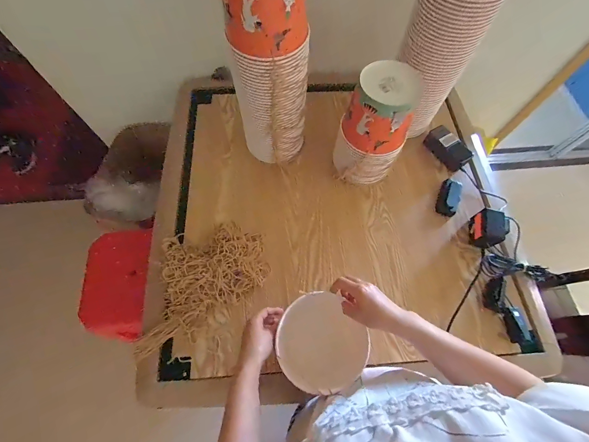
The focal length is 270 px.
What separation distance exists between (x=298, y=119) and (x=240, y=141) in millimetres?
208

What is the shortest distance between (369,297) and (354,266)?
0.216 m

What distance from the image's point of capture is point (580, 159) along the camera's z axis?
6.042 ft

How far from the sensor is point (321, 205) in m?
0.725

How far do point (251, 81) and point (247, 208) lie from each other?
0.977 feet

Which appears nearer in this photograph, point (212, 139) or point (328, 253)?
point (328, 253)

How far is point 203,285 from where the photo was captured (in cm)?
60.1

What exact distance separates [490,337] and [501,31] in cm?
156.1

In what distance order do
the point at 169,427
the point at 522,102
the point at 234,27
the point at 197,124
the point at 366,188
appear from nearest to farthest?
the point at 234,27 < the point at 169,427 < the point at 366,188 < the point at 197,124 < the point at 522,102

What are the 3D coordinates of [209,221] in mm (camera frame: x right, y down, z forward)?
(-216, 0, 697)

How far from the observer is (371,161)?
0.656m

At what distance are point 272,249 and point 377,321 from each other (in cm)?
30.8

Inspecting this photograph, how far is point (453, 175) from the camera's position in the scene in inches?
30.19

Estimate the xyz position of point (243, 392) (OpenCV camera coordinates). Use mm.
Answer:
(-78, 262, 420)

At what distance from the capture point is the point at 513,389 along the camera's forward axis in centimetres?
35.8

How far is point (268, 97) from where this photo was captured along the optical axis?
56.7 cm

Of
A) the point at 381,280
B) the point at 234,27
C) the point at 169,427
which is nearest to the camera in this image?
the point at 234,27

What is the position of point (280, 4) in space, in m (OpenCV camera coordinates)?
(-0.022, -0.337, 0.423)

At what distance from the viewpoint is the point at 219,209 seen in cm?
71.2

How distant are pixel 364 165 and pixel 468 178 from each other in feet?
1.055

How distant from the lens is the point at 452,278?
661 millimetres

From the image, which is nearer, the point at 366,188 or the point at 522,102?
the point at 366,188
